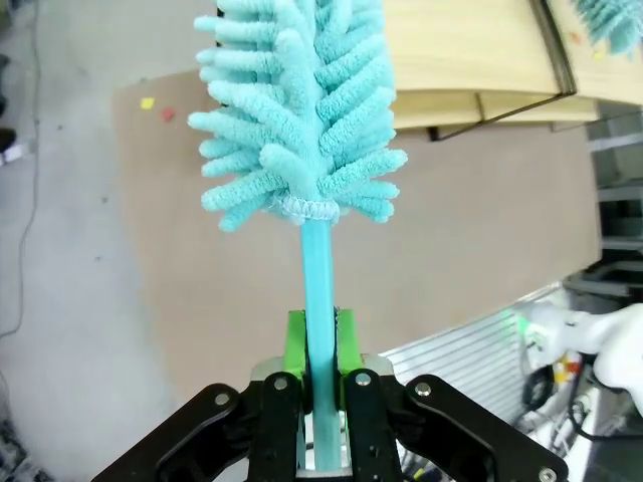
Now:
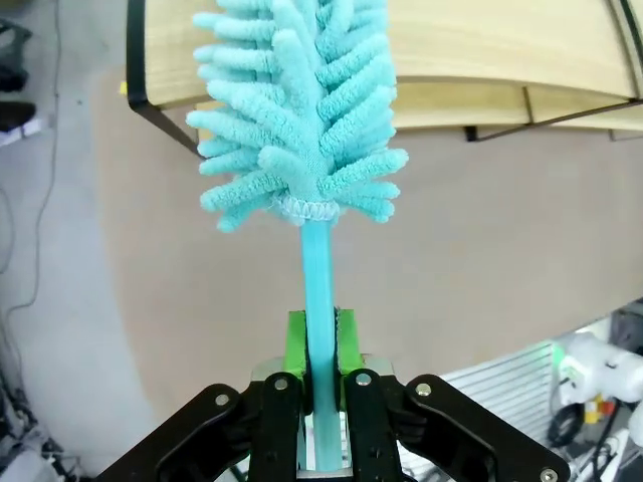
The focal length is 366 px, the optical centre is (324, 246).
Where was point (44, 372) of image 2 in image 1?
[33, 397]
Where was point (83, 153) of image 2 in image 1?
[65, 176]
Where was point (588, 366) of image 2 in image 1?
[551, 328]
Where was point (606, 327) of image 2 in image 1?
[562, 295]
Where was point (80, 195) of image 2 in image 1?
[64, 218]
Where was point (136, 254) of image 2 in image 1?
[164, 246]
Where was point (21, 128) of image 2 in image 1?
[3, 154]
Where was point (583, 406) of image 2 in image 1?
[551, 367]
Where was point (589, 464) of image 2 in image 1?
[566, 421]
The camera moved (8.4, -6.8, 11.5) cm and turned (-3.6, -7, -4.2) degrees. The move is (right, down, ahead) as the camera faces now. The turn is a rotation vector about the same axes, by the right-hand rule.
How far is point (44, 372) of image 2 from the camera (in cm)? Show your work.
Match in image 1: (33, 397)
Lens distortion: too large to triangulate
Estimated depth ≈ 131.4 cm
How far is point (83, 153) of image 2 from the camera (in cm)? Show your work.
Match in image 1: (65, 176)
Lens distortion: too large to triangulate
Estimated depth ≈ 127.0 cm
